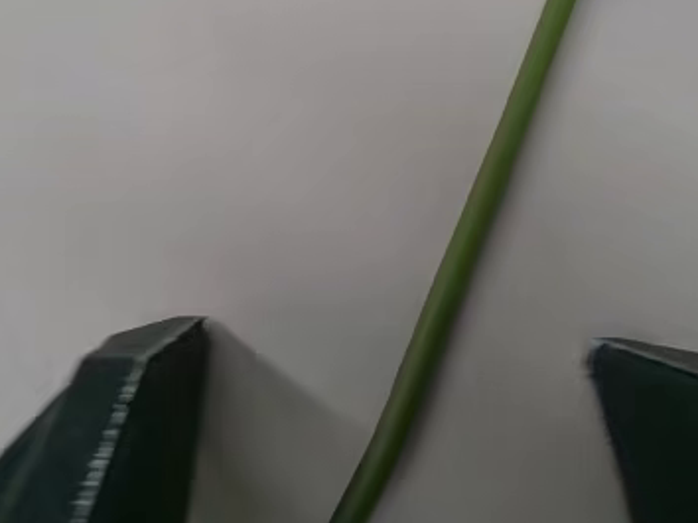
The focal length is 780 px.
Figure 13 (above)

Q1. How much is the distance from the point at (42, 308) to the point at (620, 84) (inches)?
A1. Straight line: 3.3 inches.

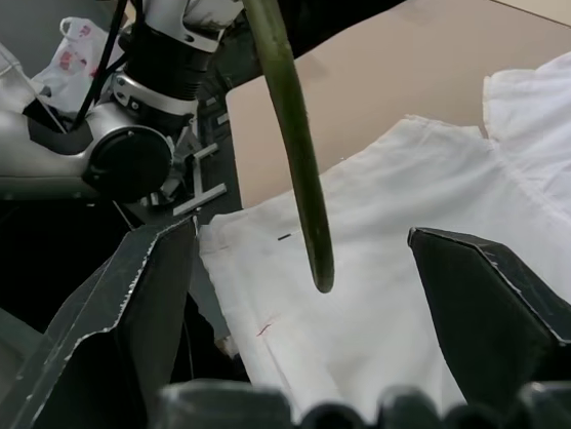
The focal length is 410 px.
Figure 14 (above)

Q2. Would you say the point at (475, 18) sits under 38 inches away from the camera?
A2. yes

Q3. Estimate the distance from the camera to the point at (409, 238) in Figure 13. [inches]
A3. 4.0 inches.

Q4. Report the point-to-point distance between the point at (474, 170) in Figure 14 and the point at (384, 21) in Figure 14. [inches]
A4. Close to 14.3 inches.

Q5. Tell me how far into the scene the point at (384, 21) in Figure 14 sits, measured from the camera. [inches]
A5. Approximately 22.8 inches.

